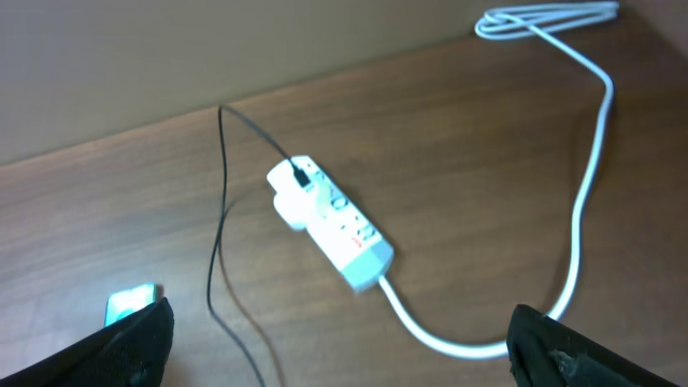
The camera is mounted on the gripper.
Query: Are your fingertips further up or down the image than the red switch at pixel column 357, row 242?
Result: down
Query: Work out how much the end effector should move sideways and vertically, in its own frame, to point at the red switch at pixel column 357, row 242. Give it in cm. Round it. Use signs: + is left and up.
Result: -2, -16
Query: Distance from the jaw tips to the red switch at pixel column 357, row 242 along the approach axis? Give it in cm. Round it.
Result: 28
